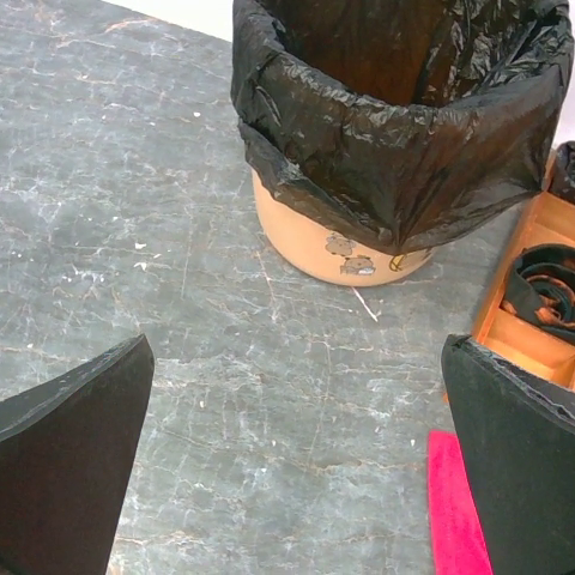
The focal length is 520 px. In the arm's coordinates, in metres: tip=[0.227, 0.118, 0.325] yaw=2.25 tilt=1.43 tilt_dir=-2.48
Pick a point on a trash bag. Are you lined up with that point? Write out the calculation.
Trash bag: pixel (395, 157)
Where the gripper would land if it went straight down: (269, 509)
Error right in the image: about 0.069 m
Error up in the image: about 0.177 m
Image right, in the arm's axes = (cos(yaw), sin(yaw)) = (cos(2.25), sin(2.25)) = (-0.628, 0.778)
Image up, in the arm's axes = (-sin(yaw), cos(yaw)) = (-0.778, -0.628)
Move = error right * image right + error up * image up = 0.069 * (-0.628, 0.778) + 0.177 * (-0.778, -0.628) = (-0.181, -0.057) m
New position = tip + move = (0.227, 0.118) + (-0.181, -0.057) = (0.046, 0.061) m
Length of the move = sqrt((-0.181)^2 + (-0.057)^2) = 0.190 m
Lined up (within 0.02 m)? 0.190 >= 0.02, so no
